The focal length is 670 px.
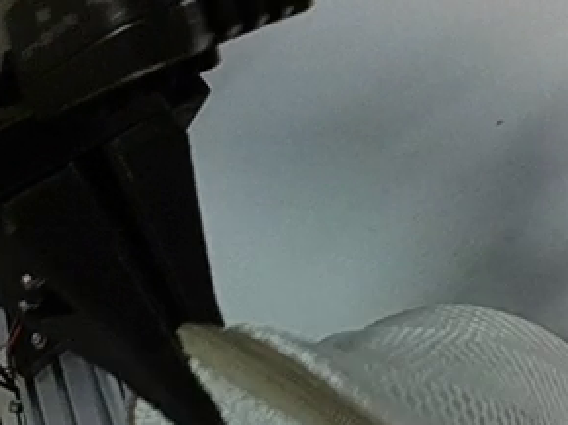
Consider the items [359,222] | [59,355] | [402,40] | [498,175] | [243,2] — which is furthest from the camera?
[402,40]

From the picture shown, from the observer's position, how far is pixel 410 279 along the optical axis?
1.357 feet

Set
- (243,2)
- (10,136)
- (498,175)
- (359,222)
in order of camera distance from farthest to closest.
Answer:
(359,222), (498,175), (10,136), (243,2)

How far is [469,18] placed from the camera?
21.01 inches

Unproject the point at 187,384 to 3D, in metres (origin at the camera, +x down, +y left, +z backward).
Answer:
(0.041, 0.024, -0.160)

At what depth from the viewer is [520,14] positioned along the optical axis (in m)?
0.51

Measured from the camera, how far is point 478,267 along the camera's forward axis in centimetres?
39.5

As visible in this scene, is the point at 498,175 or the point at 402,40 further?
the point at 402,40

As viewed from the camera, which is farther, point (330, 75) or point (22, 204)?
point (330, 75)

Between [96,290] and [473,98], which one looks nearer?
[96,290]

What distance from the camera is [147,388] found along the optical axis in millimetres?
165

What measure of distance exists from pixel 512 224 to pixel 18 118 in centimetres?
32.8

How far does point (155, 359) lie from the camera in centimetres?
15.8

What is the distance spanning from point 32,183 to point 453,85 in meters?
0.41

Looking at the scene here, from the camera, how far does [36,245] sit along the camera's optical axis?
14.5 centimetres

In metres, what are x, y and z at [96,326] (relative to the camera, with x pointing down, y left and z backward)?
(0.027, 0.046, -0.158)

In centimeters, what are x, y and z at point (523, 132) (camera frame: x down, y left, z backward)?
(-5.7, -16.2, -43.8)

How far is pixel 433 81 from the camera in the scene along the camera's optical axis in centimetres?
50.8

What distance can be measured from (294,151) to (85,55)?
0.44 m

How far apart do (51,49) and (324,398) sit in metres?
0.08

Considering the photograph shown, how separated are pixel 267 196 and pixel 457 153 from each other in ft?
0.49

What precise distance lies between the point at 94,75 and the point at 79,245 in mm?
60

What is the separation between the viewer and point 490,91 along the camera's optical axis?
18.65 inches
